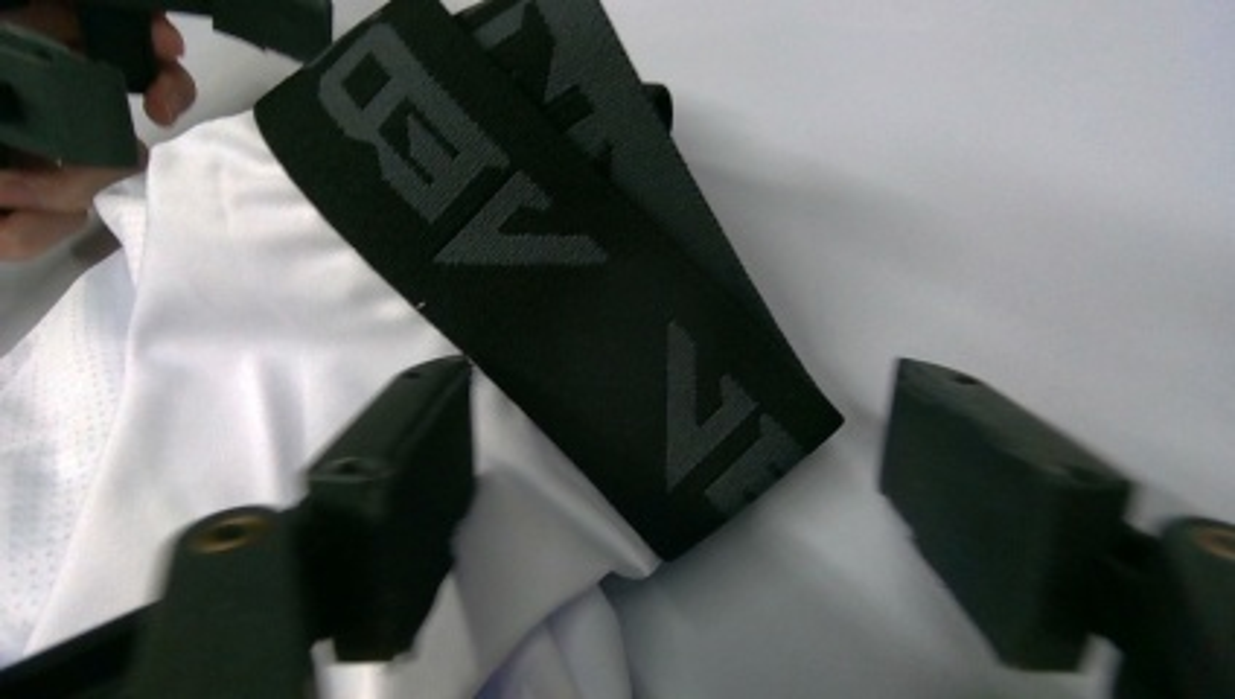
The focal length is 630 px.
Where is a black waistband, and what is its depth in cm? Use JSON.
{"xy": [584, 275], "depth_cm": 9.8}
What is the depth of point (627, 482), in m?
0.10
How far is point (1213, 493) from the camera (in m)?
0.09
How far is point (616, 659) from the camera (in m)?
0.10
